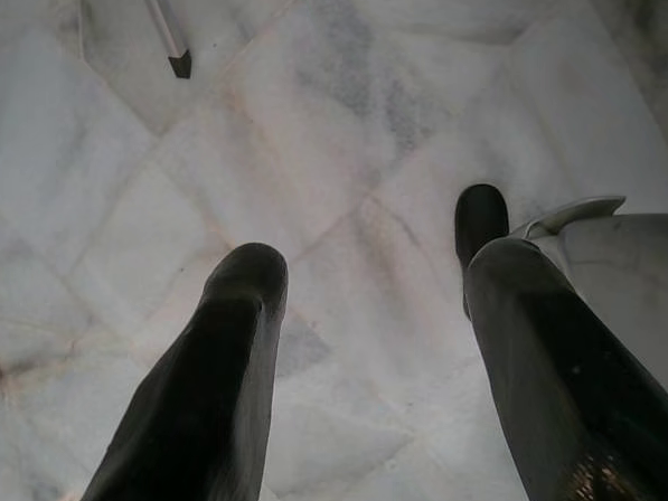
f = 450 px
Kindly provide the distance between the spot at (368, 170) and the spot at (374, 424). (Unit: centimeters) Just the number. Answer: 37.1
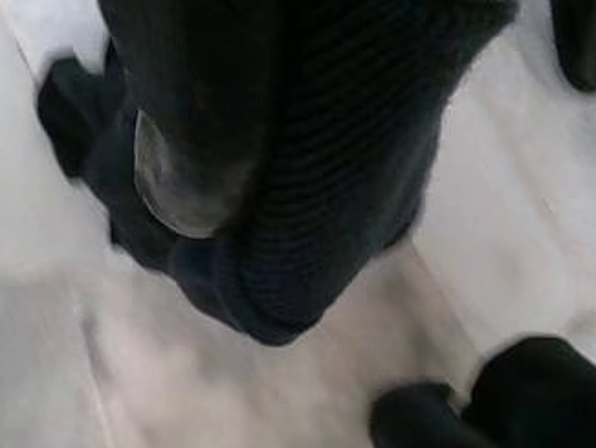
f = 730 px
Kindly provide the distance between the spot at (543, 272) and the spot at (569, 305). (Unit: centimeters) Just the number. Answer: 4.1
